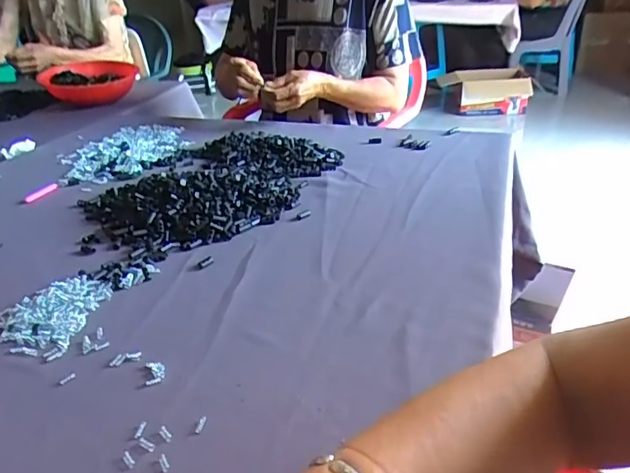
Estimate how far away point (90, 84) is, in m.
1.277
